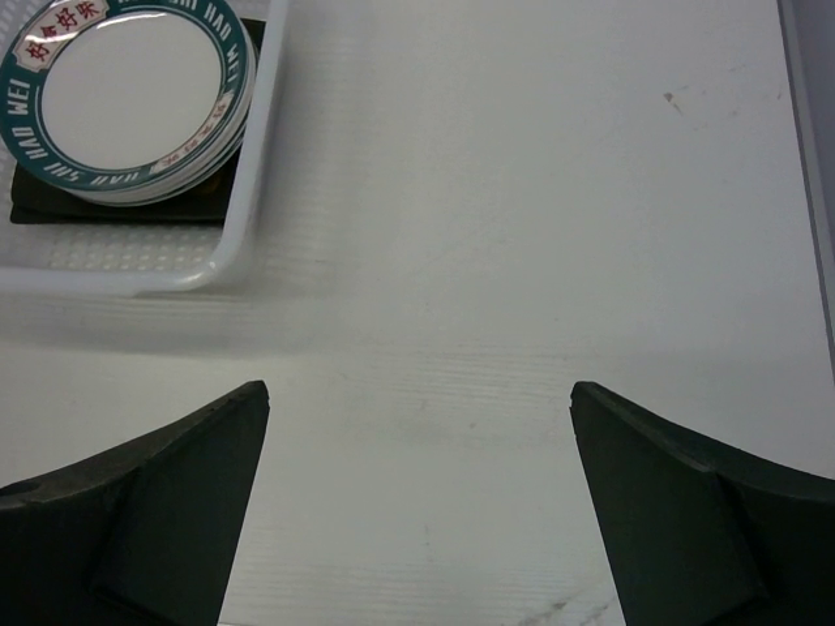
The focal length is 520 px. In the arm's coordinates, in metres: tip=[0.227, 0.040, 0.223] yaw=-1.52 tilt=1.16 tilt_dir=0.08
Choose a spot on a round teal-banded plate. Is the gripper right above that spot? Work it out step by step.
Round teal-banded plate: pixel (123, 90)
Going straight down, the gripper lands at: (443, 449)
Gap right in the image ≈ -0.259 m
Gap up in the image ≈ 0.287 m
Image right, in the arm's axes = (cos(yaw), sin(yaw)) = (cos(-1.52), sin(-1.52)) = (0.051, -0.999)
Image up, in the arm's axes = (-sin(yaw), cos(yaw)) = (0.999, 0.051)
Move = gap right * image right + gap up * image up = -0.259 * (0.051, -0.999) + 0.287 * (0.999, 0.051) = (0.274, 0.273) m
Target = tip + move = (0.227, 0.040) + (0.274, 0.273) = (0.501, 0.313) m
Length of the move = sqrt(0.274^2 + 0.273^2) = 0.387 m
Lined up (within 0.02 m)? 0.387 >= 0.02, so no
